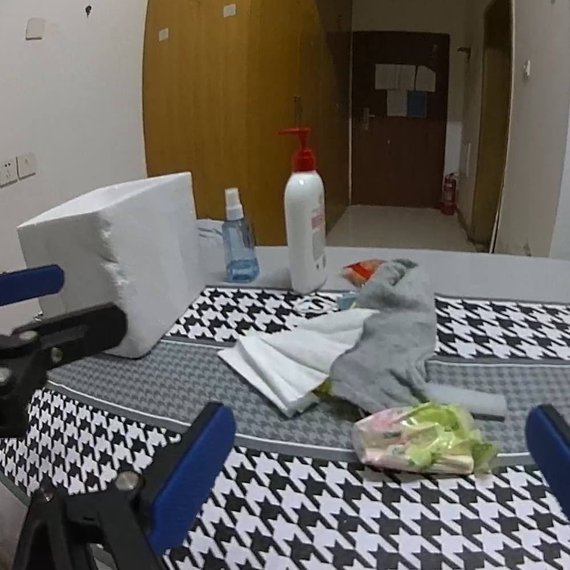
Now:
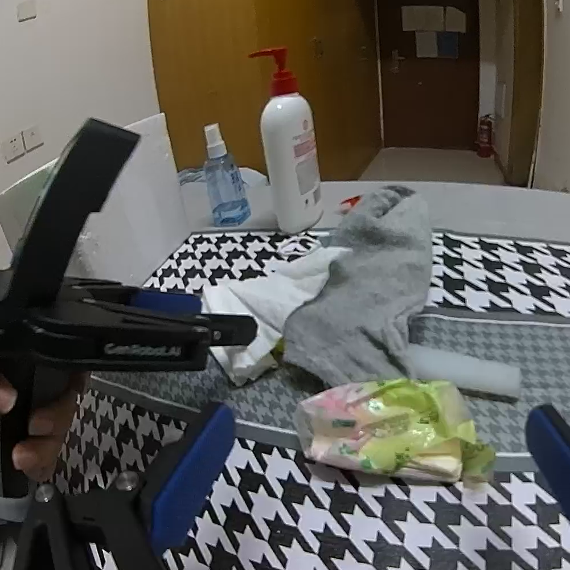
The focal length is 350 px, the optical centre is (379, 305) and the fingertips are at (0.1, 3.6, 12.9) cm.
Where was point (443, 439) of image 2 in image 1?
[461, 441]
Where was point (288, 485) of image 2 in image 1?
[346, 487]
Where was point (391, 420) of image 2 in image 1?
[424, 431]
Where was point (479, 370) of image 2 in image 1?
[475, 398]
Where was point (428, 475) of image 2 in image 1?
[451, 468]
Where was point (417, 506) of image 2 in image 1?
[445, 492]
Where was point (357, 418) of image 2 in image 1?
[402, 430]
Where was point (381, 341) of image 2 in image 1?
[405, 379]
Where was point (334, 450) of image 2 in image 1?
[388, 453]
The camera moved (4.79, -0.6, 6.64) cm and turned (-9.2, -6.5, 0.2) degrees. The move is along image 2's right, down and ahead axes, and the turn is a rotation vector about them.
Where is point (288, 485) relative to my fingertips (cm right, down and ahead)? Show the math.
Match in image 1: (346, 487)
Lens distortion: too large to triangulate
Depth ≈ 15.2 cm
Right of the camera ≈ -4.5 cm
Down from the camera ≈ 8.9 cm
Offset = (right, down, depth) − fingertips = (-4.5, 8.9, 15.2) − (0.1, 3.6, 12.9) = (-4.6, 5.3, 2.3) cm
If I closed now, would that point be between the fingertips? no
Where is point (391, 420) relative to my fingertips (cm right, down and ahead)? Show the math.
Match in image 1: (424, 431)
Lens distortion: small
Without the rotation = (424, 431) rotated by (9.2, 6.5, -0.2) degrees = (463, 372)
Shift in x = 463 − 391 = 72 px
Pixels from centre = 463 − 379 = 84 px
Depth = (focal length × move right − pixels from centre × move ahead) ÷ shift = (350 × 4.79 − 84 × 6.64) ÷ 72 = (1676.5 − 557.76) ÷ 72 = 1118.74 ÷ 72 = 15.5 cm
Right of the camera ≈ 0.6 cm
Down from the camera ≈ 5.3 cm
Offset = (right, down, depth) − fingertips = (0.6, 5.3, 15.5) − (0.1, 3.6, 12.9) = (0.5, 1.7, 2.6) cm
If I closed now, would that point be between the fingertips? no
